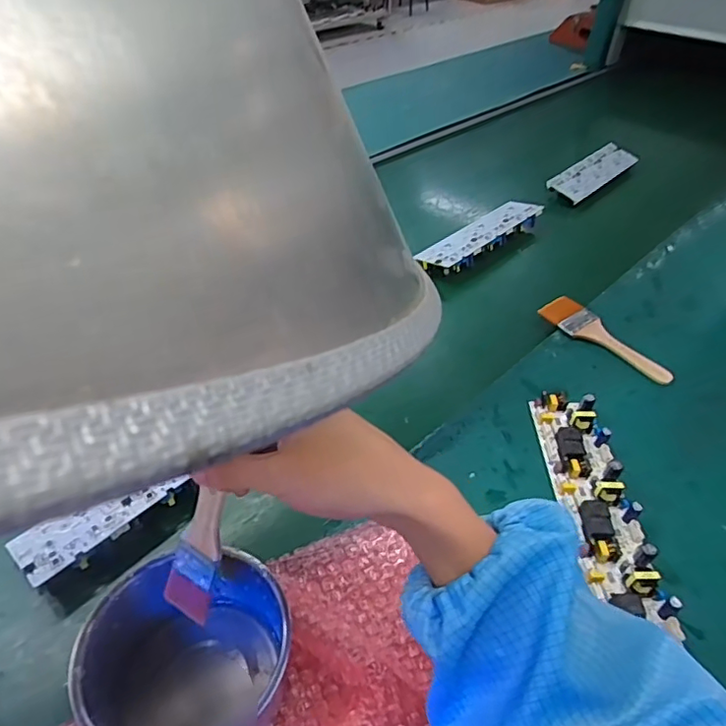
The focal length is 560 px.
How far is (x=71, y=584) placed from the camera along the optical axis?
432 millimetres

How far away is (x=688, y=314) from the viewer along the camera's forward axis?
74.5cm

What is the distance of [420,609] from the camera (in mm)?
284

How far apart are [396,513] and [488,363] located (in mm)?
361

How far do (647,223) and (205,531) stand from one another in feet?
3.04

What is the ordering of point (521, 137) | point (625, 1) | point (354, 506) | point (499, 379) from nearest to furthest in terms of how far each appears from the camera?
point (354, 506) < point (499, 379) < point (521, 137) < point (625, 1)

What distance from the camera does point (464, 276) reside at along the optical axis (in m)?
0.76

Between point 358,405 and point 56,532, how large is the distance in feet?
0.97

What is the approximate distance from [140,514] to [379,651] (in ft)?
0.71

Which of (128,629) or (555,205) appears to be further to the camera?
(555,205)

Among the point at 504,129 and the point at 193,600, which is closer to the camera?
the point at 193,600

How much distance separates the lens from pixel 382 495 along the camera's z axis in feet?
0.91

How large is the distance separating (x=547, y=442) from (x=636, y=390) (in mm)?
134

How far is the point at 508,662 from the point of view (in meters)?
0.28

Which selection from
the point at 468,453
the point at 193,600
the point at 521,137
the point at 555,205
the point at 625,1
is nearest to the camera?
the point at 193,600

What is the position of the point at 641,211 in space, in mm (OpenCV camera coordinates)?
(494, -267, 989)

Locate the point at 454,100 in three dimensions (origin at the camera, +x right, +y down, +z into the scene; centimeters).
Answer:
(21.7, -61.8, 131.7)

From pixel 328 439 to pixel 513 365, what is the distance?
14.38 inches

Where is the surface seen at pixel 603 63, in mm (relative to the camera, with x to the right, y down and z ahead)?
(640, -797, 1486)

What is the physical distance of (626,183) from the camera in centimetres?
101.5

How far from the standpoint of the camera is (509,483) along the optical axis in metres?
0.49

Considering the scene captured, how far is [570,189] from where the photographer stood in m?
0.93

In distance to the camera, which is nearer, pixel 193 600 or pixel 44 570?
pixel 193 600
